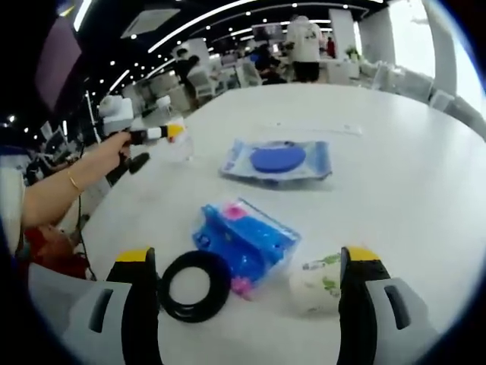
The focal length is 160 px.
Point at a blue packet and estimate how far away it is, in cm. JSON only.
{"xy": [244, 239], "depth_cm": 18.5}
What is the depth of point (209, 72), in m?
2.338
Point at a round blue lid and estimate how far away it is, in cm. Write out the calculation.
Position in the image: (278, 160)
Endpoints: (251, 162), (304, 158)
Apparent span = sqrt((304 - 251)^2 + (162 - 158)^2) = 53 px
Physical span: about 10.3 cm
Distance from the camera = focal length * physical span / apparent span = 160 * 10.3 / 53 = 31.1 cm
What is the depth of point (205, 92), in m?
2.537
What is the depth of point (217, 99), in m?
0.863
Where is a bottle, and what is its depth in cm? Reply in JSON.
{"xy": [179, 147], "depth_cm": 36.5}
